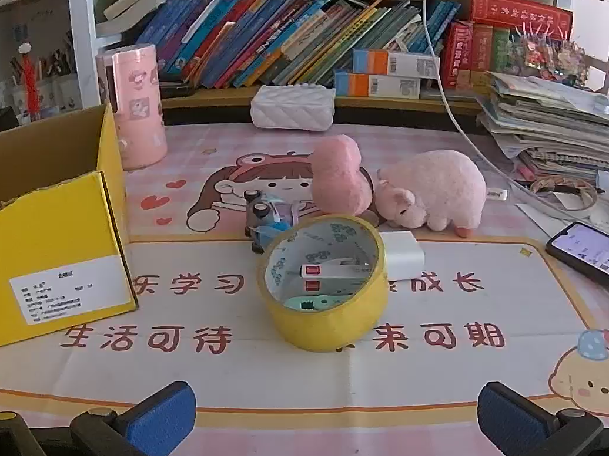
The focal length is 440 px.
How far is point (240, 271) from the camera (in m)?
0.358
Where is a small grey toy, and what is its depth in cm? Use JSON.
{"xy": [263, 215], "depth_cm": 35.8}
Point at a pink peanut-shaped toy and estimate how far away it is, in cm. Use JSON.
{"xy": [342, 177], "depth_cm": 38.5}
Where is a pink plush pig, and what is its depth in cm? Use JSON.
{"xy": [433, 189], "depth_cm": 37.9}
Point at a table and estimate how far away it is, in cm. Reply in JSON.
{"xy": [410, 409], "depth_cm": 25.5}
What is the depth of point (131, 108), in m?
0.479
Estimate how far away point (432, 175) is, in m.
0.377
